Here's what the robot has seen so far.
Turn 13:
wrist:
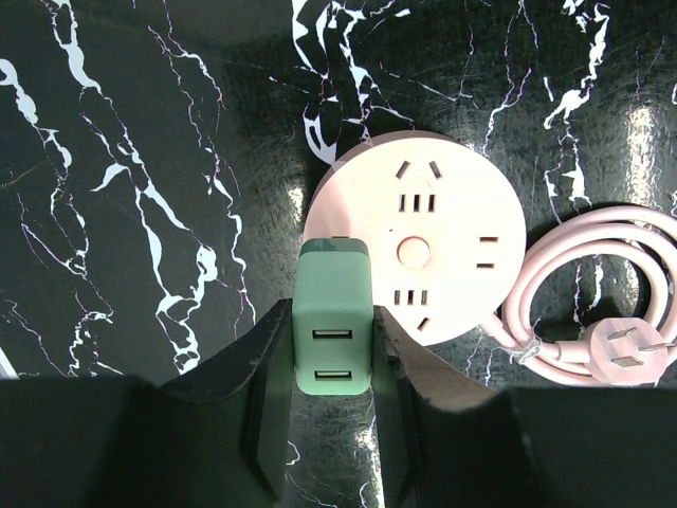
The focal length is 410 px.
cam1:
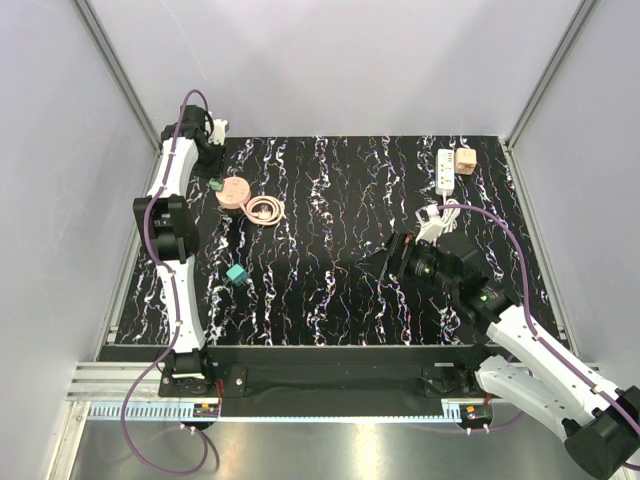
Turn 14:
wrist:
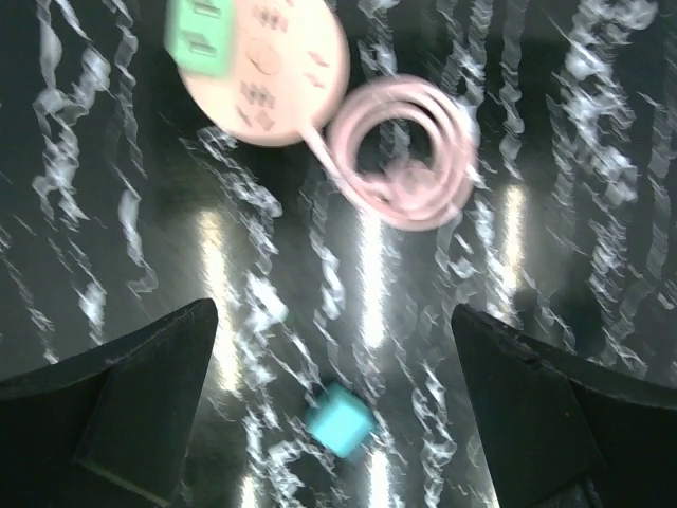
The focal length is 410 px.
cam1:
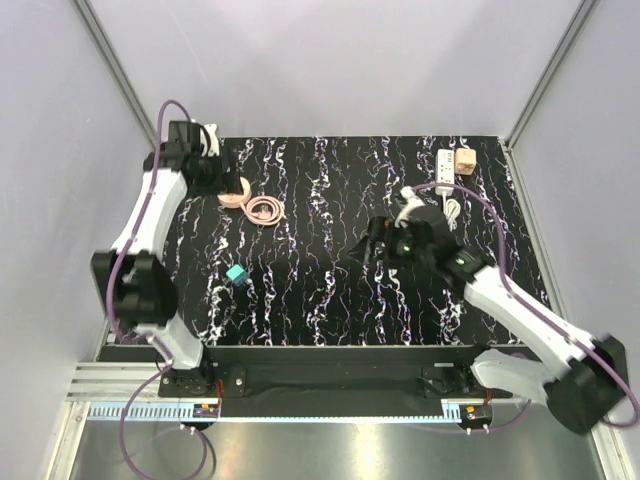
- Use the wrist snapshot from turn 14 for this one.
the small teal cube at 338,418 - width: 0.048 m.
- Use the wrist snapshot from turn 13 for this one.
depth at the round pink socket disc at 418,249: 0.179 m.
